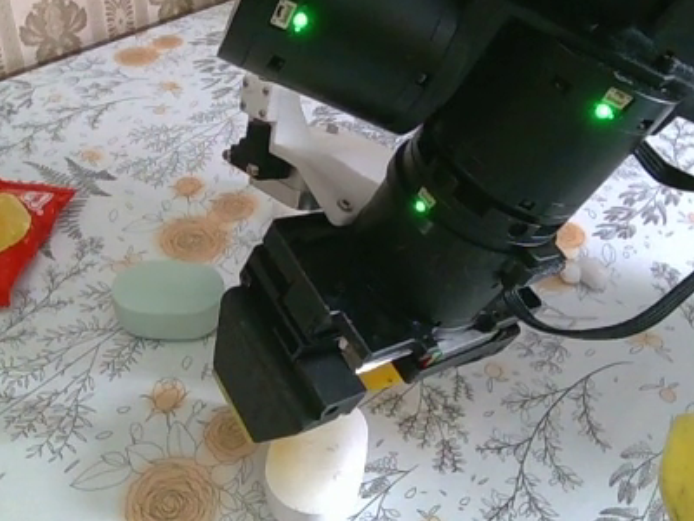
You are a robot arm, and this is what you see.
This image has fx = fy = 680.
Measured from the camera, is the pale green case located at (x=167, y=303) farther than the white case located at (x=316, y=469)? yes
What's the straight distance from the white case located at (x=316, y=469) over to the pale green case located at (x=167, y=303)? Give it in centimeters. ~12.1 centimeters
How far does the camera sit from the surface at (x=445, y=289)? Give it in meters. Approximately 0.223 meters.
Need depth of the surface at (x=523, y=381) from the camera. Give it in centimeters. Approximately 36.2 centimeters.
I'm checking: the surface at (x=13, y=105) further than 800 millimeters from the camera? no
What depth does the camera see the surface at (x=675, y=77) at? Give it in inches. The surface at (x=675, y=77) sits about 6.7 inches away.
